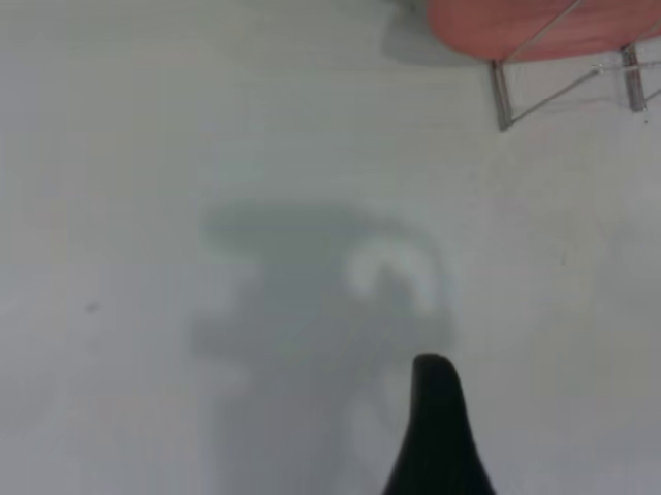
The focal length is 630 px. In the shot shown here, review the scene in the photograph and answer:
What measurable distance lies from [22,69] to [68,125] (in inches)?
1.77

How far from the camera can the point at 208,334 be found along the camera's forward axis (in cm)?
40.6

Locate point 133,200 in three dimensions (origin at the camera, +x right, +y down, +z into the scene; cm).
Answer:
(-12.9, -3.5, 40.3)

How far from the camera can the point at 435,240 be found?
1.344ft

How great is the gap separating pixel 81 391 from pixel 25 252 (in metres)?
0.095

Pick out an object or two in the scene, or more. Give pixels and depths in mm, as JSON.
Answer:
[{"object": "plate rack", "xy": [567, 87], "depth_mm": 410}]

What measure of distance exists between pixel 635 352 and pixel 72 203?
37.3 cm

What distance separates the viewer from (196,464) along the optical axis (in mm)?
408

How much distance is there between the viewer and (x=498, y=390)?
41.3cm

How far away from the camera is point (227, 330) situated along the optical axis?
1.334 feet

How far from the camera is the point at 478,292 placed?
1.349 ft

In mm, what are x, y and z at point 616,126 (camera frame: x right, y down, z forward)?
(179, -83, 412)

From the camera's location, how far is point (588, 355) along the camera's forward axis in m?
0.415

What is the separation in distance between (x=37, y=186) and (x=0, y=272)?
0.059 m

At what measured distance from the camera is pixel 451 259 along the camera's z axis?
410 mm
